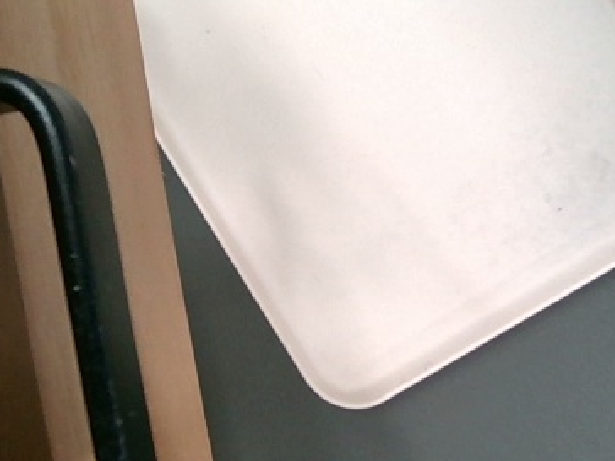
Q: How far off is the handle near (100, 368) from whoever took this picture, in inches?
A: approx. 5.1 in
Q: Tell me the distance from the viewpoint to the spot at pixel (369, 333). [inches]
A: approx. 15.5 in
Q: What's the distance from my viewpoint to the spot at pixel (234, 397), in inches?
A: approx. 16.5 in
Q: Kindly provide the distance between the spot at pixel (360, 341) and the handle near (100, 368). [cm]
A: approx. 27.9 cm
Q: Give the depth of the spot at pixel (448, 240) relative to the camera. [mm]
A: approx. 378 mm
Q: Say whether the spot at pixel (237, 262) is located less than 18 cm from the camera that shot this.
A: no
